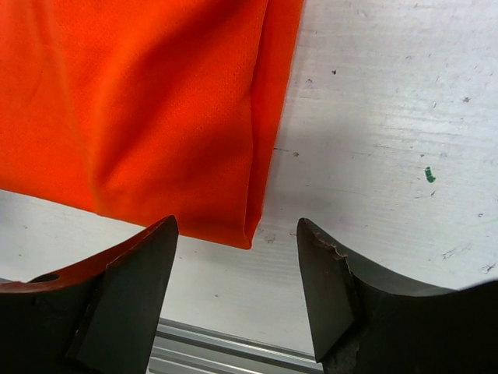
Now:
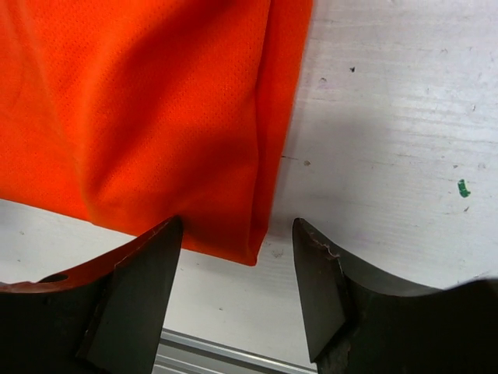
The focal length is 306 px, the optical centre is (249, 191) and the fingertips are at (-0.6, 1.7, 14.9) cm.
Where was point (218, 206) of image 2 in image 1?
[217, 193]
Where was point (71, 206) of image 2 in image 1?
[78, 197]
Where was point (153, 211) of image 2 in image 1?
[155, 200]
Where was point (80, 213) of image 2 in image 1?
[86, 204]
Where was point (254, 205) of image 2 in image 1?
[249, 194]
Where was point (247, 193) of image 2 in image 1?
[243, 181]
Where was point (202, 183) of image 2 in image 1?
[203, 172]
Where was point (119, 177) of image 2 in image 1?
[126, 167]
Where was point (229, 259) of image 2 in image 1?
[226, 244]
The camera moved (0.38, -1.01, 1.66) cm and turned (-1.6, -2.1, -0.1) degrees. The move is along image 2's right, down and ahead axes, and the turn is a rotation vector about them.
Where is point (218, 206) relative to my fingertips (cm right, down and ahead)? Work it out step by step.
In image 1: (217, 193)
Lens distortion: small
Without the rotation = (217, 193) rotated by (1.6, 2.1, 0.1) degrees = (228, 184)
Parallax in y = 184 - 206 = -22 px
Pixels from centre = 184 - 191 = -7 px
Depth = (focal length * move down - pixels from centre * move ahead) / parallax = (306 * (-1.01) - (-7) * 1.66) / (-22) = (-309.06 - (-11.62)) / (-22) = -297.44 / (-22) = 13.5 cm
Right of the camera = (x - centre x) * depth / focal length = (218 - 249) * 13.5 / 306 = -1.4 cm
Down from the camera = (y - centre y) * depth / focal length = (206 - 191) * 13.5 / 306 = 0.7 cm
From the fingertips = (right, down, depth) - fingertips = (-1.4, 0.7, 13.5) - (-0.6, 1.7, 14.9) = (-0.8, -1.0, -1.4) cm
Between the fingers? maybe
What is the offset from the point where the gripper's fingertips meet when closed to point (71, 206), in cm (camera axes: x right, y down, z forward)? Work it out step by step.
In image 1: (78, 197)
Lens distortion: small
Without the rotation = (78, 197) rotated by (1.6, 2.1, 0.1) degrees = (92, 188)
Parallax in x = 92 - 71 = 21 px
Pixels from centre = 92 - 249 = -157 px
Depth = (focal length * move right - pixels from centre * move ahead) / parallax = (306 * 0.38 - (-157) * 1.66) / 21 = (116.28 - (-260.62)) / 21 = 376.9 / 21 = 17.9 cm
Right of the camera = (x - centre x) * depth / focal length = (71 - 249) * 17.9 / 306 = -10.4 cm
Down from the camera = (y - centre y) * depth / focal length = (206 - 191) * 17.9 / 306 = 0.9 cm
From the fingertips = (right, down, depth) - fingertips = (-10.4, 0.9, 17.9) - (-0.6, 1.7, 14.9) = (-9.8, -0.8, 3.0) cm
Between the fingers? no
